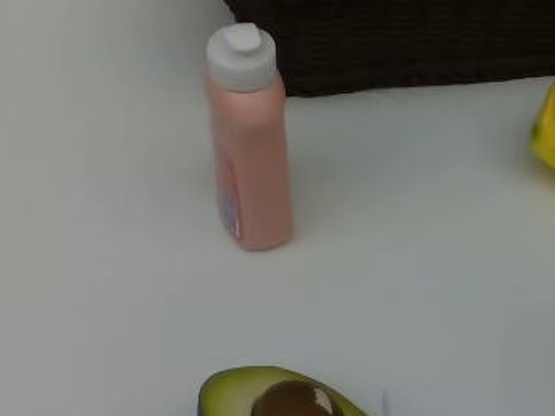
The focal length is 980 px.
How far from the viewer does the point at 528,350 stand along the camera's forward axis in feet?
1.43

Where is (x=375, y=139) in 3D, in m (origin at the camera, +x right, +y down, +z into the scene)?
(0.053, -0.037, 0.530)

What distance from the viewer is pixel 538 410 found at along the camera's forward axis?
41.3cm

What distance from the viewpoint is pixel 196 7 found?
0.61 meters

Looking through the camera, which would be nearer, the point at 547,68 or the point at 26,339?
the point at 26,339

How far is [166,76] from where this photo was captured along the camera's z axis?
0.57 metres

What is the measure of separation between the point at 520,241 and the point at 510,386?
0.287 ft

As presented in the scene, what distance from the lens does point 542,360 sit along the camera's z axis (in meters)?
0.43

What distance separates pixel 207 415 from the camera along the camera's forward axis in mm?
369

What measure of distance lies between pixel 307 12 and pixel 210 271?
5.37 inches

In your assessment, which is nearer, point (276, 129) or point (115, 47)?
point (276, 129)

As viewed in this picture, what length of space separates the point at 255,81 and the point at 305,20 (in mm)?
106

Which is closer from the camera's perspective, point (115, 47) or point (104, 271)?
point (104, 271)

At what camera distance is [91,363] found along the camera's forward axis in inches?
17.29

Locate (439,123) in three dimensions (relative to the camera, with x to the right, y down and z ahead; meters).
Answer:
(0.089, -0.047, 0.538)

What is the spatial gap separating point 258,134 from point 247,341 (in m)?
0.09

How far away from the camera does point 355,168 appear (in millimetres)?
517

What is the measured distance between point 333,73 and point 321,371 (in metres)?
0.18

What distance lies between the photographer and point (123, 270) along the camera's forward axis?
474 mm

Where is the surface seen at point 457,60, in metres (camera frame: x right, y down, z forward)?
(0.099, -0.081, 0.539)

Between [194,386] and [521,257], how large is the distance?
0.17m
